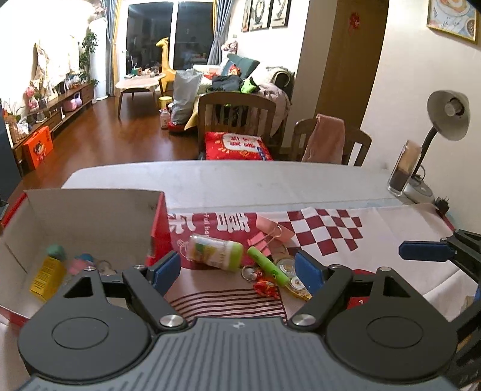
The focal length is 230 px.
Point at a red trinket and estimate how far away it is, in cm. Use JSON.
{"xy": [265, 289], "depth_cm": 31.5}
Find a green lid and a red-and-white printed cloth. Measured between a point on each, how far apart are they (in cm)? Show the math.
Green lid: pixel (234, 257), depth: about 32.2 cm
Red-and-white printed cloth: pixel (324, 237), depth: about 41.1 cm
Offset in the image plane: about 17.3 cm
Depth offset = 41.1 - 32.2 = 8.9 cm
Total distance = sqrt(offset in the image plane^2 + depth offset^2) = sqrt(17.3^2 + 8.9^2) = 19.5 cm
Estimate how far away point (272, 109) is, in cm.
124.3
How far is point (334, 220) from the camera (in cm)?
45.9
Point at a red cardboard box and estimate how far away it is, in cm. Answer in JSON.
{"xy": [159, 222], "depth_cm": 27.7}
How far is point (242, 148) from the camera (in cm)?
111.3
